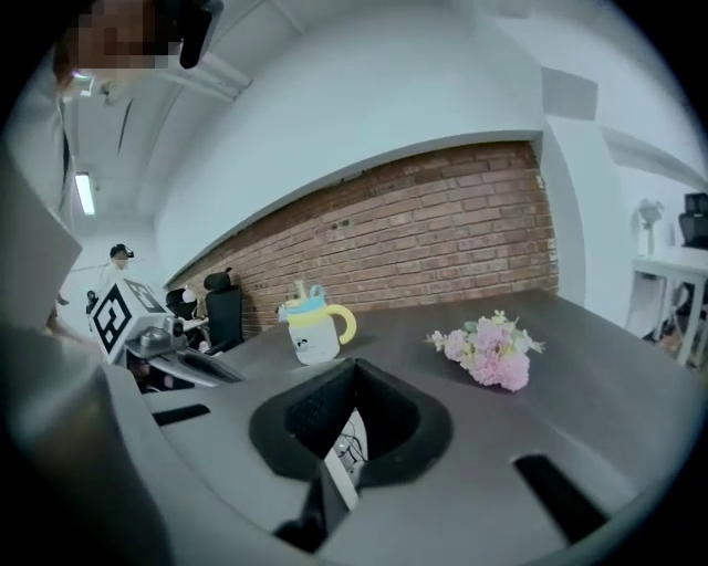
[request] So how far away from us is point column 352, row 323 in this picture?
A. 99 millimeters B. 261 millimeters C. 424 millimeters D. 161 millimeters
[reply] C. 424 millimeters
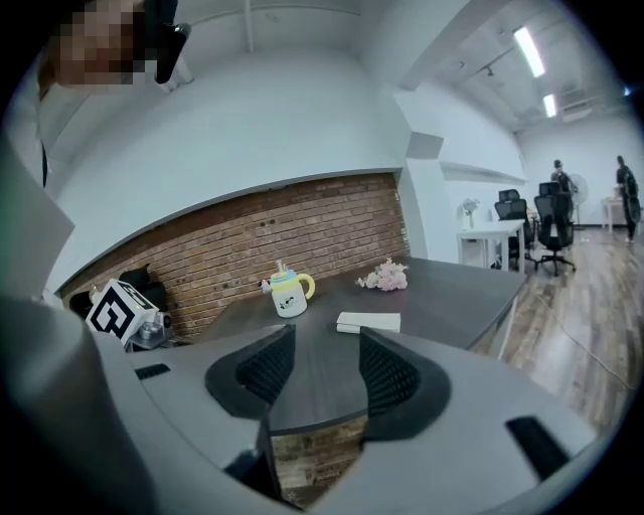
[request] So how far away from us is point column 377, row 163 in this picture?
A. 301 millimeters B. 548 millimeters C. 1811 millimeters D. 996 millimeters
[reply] D. 996 millimeters
